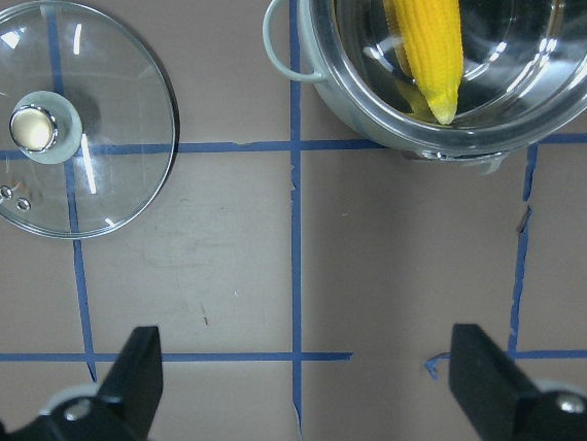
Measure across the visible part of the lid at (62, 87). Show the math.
Actual size ≈ 23.9 cm
Opposite edges: (62, 1), (62, 238)
Size in the image = 238 - 1 = 237 px
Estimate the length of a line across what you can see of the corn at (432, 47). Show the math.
Actual size ≈ 4.5 cm
Opposite edges: (404, 51), (462, 44)
Size in the image = sqrt((462 - 404)^2 + (51 - 44)^2) = 58 px
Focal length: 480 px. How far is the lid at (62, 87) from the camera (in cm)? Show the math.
Distance = focal length * actual size / size in the image = 480 * 23.9 / 237 = 48.4 cm
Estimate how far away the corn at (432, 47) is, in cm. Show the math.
Distance = focal length * actual size / size in the image = 480 * 4.5 / 58 = 37.2 cm
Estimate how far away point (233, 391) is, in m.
0.55
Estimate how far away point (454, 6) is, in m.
0.37
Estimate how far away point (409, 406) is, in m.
0.55
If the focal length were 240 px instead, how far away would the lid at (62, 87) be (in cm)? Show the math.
Distance = focal length * actual size / size in the image = 240 * 23.9 / 237 = 24.2 cm
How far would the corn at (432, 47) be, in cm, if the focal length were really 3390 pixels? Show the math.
Distance = focal length * actual size / size in the image = 3390 * 4.5 / 58 = 263.0 cm
